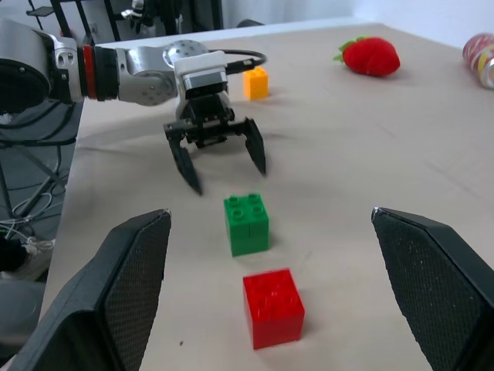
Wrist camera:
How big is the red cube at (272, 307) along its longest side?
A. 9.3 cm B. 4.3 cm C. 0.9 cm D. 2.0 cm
B.
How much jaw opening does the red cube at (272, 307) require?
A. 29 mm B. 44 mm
A.
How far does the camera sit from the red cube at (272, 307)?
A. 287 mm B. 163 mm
B.
